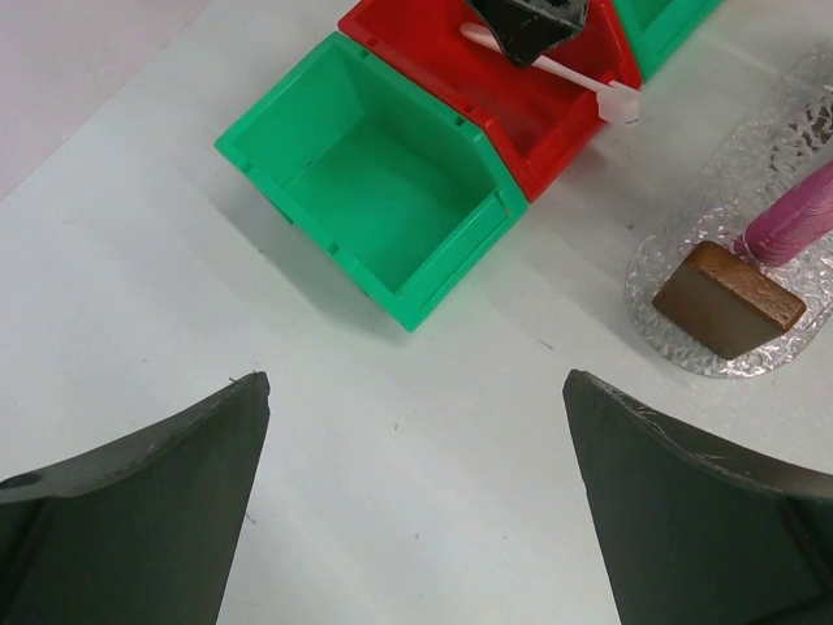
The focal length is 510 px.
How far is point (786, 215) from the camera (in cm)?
23.8
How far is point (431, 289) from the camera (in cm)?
33.6
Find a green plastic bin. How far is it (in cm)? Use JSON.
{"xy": [397, 185], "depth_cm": 40.4}
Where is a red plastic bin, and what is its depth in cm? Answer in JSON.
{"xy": [539, 117], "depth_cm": 39.7}
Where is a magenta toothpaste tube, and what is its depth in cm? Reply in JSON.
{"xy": [799, 218], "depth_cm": 23.2}
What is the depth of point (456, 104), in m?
0.318
